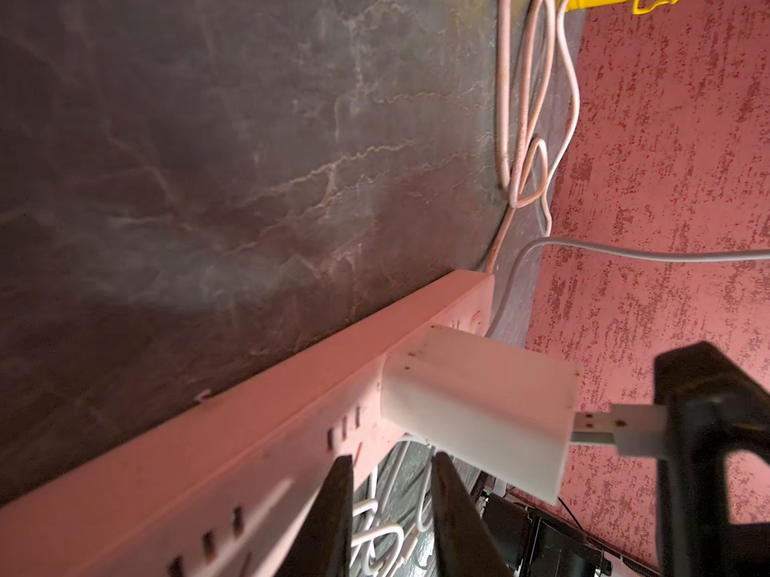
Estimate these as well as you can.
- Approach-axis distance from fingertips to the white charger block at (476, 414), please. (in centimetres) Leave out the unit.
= 0.8
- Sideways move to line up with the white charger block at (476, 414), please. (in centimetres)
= 2.4 right
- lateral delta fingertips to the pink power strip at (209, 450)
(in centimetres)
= 4.1 left
